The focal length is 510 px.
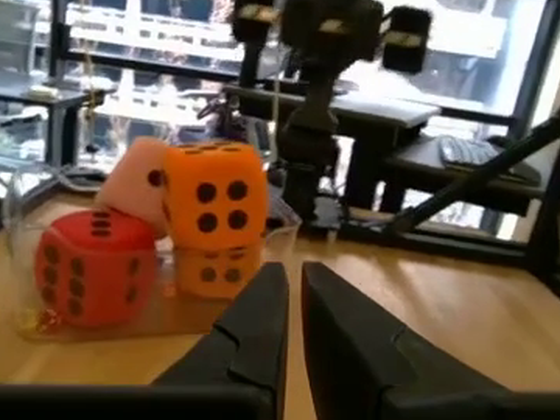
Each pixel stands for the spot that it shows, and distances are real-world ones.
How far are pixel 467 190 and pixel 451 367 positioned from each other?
74.6 centimetres

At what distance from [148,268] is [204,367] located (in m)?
0.382

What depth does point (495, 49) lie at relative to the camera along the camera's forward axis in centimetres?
297.0

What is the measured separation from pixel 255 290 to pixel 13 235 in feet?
1.199

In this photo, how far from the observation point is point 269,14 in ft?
1.568

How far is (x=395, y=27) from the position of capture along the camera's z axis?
18.88 inches

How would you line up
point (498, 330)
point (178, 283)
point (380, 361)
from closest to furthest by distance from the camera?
point (380, 361), point (178, 283), point (498, 330)

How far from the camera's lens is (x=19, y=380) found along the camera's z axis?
0.354 meters

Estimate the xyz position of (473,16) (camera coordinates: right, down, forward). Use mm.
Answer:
(1100, -1110, 2932)

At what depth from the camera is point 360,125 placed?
3.910ft

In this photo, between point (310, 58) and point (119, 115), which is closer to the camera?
point (310, 58)

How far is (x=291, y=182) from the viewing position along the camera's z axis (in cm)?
75.5

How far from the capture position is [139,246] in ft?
1.427

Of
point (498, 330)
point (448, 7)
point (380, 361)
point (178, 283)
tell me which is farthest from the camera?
point (448, 7)

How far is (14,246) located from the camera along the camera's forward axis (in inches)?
15.40

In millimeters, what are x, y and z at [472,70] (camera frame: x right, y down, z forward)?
(1116, -817, 3012)

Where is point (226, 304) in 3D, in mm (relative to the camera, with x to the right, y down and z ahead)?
(-51, 87, 470)

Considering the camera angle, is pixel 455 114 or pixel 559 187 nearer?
pixel 559 187

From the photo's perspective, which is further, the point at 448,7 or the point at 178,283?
the point at 448,7

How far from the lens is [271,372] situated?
0.064m

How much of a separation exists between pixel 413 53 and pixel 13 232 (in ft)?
1.294

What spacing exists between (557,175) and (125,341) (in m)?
0.625

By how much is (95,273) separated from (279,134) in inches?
15.30
